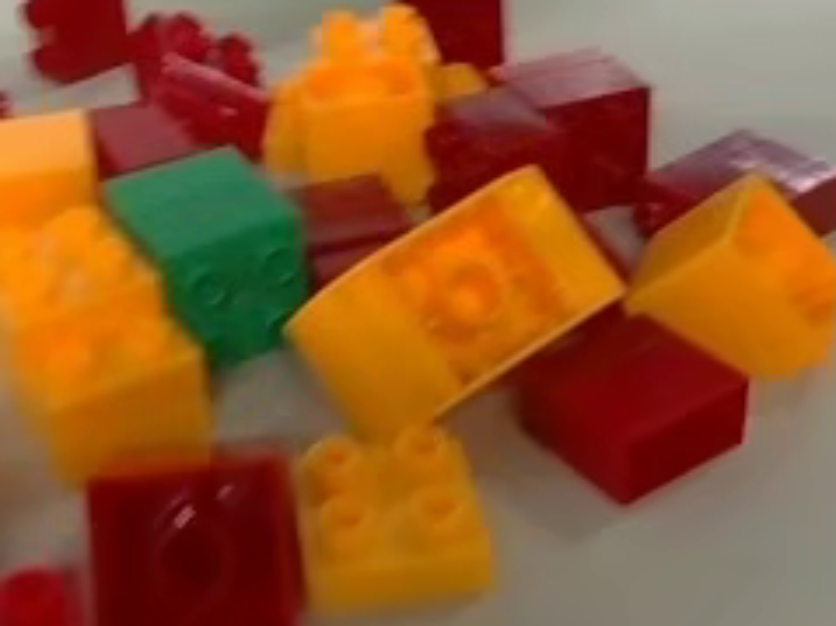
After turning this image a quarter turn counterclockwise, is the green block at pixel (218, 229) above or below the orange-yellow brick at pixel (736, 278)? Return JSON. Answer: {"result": "below"}
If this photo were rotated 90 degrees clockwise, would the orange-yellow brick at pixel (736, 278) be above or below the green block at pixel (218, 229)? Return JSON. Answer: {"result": "below"}
